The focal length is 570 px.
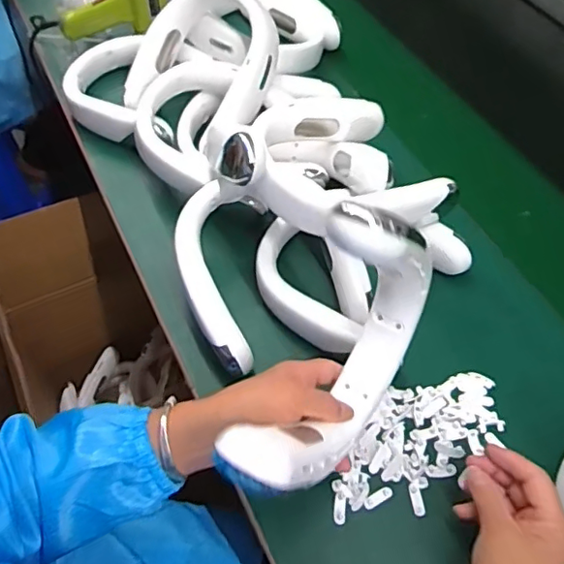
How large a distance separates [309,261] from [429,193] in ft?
0.50

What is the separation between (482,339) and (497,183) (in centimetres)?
26.6

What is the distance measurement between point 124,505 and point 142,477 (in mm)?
26

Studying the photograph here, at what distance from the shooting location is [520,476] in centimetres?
45.3

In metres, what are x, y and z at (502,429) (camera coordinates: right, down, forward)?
(0.216, 0.145, 0.557)

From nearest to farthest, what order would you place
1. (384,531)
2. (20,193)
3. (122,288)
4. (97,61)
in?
(384,531) < (97,61) < (122,288) < (20,193)

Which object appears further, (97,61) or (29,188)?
(29,188)

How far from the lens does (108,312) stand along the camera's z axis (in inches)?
51.20

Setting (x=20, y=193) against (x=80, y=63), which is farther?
(x=20, y=193)

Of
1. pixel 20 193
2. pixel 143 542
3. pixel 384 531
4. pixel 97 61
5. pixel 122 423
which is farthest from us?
pixel 20 193

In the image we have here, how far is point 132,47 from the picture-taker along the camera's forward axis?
2.791ft

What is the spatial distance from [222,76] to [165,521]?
1.834 ft

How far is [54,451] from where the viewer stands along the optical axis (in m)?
0.45

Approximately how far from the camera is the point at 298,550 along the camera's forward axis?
1.729 ft

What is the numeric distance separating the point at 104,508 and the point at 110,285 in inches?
36.34

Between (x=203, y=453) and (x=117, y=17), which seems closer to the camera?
(x=203, y=453)

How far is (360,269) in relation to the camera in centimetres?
60.9

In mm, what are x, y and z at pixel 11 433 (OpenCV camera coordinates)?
(-212, 119, 445)

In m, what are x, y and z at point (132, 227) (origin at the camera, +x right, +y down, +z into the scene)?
(-0.190, -0.069, 0.718)

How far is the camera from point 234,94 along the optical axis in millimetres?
726

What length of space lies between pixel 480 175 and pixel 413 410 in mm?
389

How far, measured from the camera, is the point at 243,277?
0.67m

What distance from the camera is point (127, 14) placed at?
0.85m
